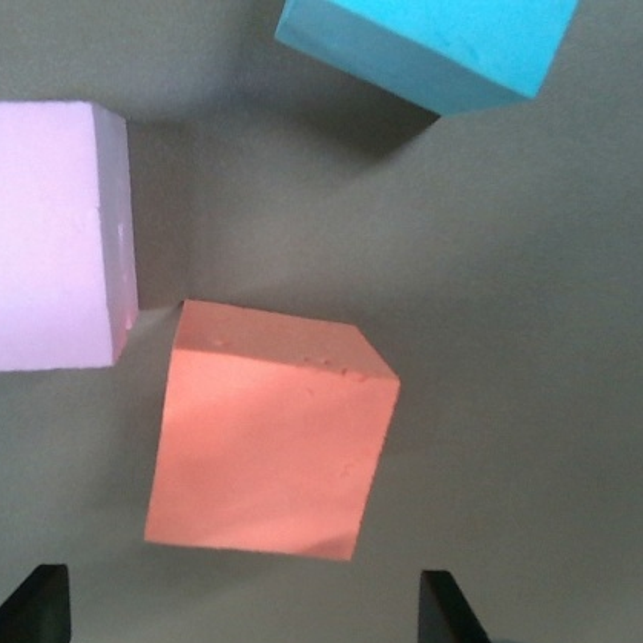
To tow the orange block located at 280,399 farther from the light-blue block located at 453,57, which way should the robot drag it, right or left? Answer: left
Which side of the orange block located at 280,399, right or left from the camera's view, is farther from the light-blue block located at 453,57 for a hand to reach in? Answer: left
